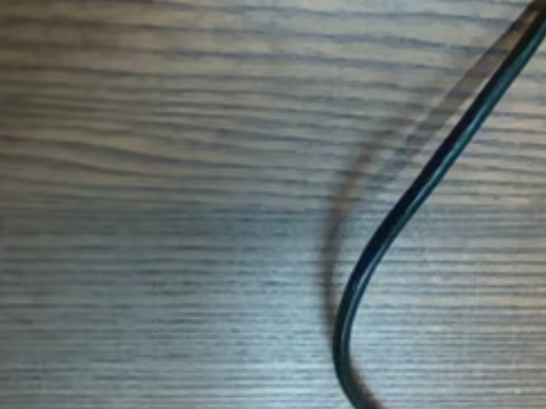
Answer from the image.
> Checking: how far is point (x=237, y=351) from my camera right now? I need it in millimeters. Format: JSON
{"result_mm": 214}
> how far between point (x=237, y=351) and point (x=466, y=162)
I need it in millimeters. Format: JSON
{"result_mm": 85}
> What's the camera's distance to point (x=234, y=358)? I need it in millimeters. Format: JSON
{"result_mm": 215}
